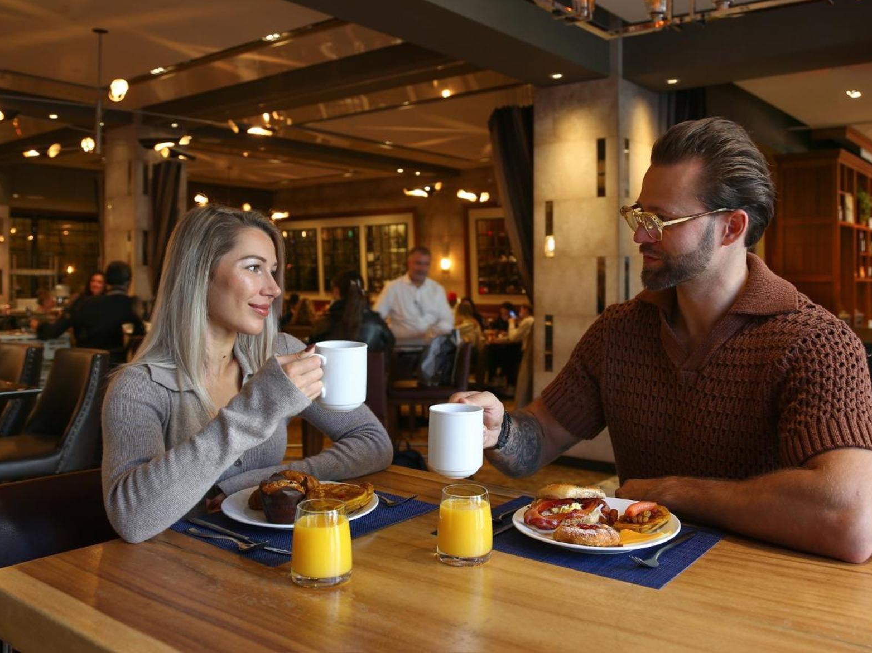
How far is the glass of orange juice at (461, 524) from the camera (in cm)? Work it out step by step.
Endpoints: (464, 482), (464, 565)
Real size ≈ 13.3 cm
Size in pixels = 565 - 482 = 83 px
Focal length ≈ 780 px
Distance = focal length · real size / size in pixels = 780 · 13.3 / 83 = 125.0 cm
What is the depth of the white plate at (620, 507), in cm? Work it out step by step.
Endpoints: (512, 524), (680, 524)
Real size ≈ 29.1 cm
Size in pixels = 680 - 512 = 168 px
Distance = focal length · real size / size in pixels = 780 · 29.1 / 168 = 135.1 cm
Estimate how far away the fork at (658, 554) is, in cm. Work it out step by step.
Endpoints: (632, 561), (696, 532)
Real size ≈ 11.2 cm
Size in pixels = √((696 - 632)² + (561 - 532)²) = 70 px
Distance = focal length · real size / size in pixels = 780 · 11.2 / 70 = 124.8 cm
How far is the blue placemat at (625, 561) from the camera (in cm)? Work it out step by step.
Endpoints: (493, 510), (710, 549)
Real size ≈ 36.1 cm
Size in pixels = √((710 - 493)² + (549 - 510)²) = 220 px
Distance = focal length · real size / size in pixels = 780 · 36.1 / 220 = 128.0 cm
